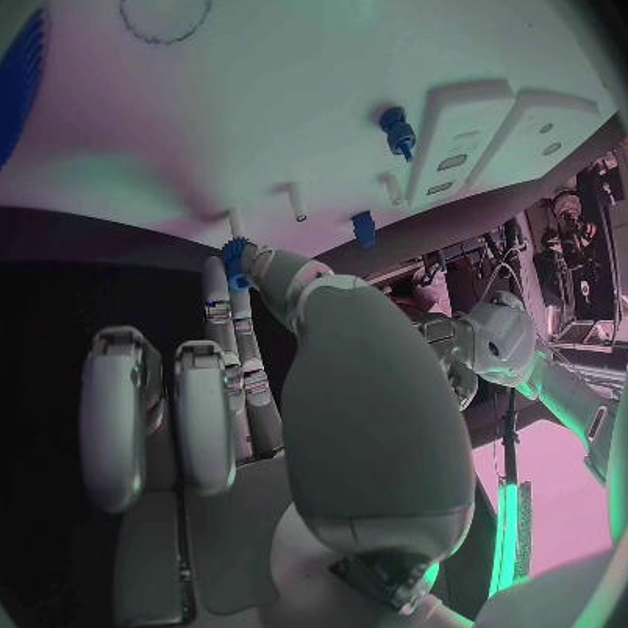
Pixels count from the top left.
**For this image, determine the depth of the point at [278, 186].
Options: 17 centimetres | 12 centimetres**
12 centimetres

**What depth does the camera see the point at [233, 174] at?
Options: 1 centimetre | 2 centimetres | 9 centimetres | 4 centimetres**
9 centimetres

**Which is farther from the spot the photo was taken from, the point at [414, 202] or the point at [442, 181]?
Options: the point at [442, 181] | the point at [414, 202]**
the point at [414, 202]

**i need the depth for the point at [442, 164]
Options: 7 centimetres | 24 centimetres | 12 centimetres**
12 centimetres

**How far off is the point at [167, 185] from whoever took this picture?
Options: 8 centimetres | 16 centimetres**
8 centimetres

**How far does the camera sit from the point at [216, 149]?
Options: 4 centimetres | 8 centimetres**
8 centimetres

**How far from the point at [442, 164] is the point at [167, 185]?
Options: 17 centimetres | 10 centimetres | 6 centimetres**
17 centimetres

